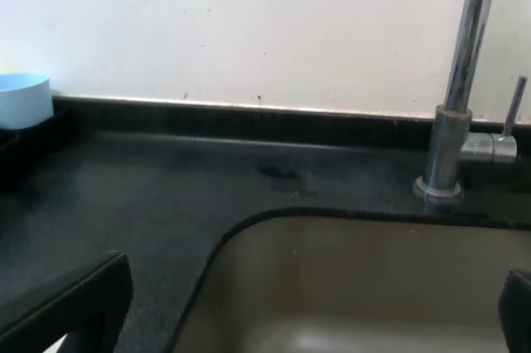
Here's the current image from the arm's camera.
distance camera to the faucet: 15.6 in.
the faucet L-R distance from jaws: Right 5.5 in.
